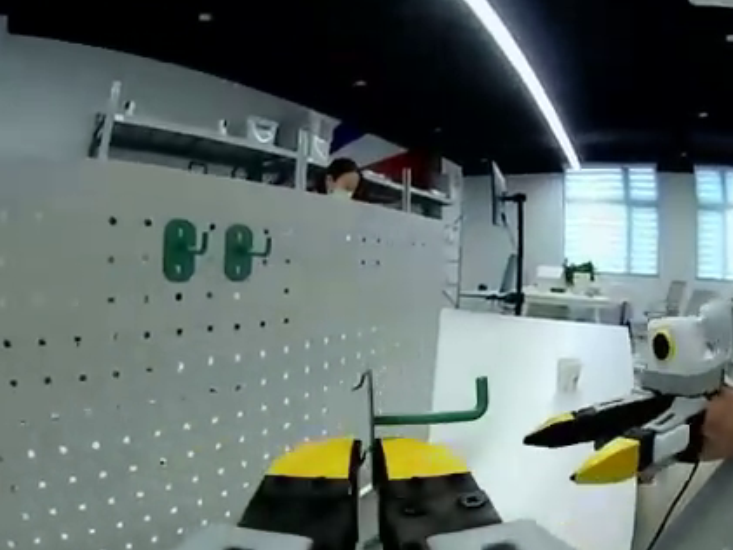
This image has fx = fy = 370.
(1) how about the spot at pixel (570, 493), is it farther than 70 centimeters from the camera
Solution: no
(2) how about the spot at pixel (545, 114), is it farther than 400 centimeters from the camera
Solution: no
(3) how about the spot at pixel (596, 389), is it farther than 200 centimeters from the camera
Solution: no
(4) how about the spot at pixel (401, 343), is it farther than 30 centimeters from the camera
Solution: yes
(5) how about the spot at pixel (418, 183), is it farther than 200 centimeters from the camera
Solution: yes
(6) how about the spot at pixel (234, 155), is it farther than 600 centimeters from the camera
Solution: no
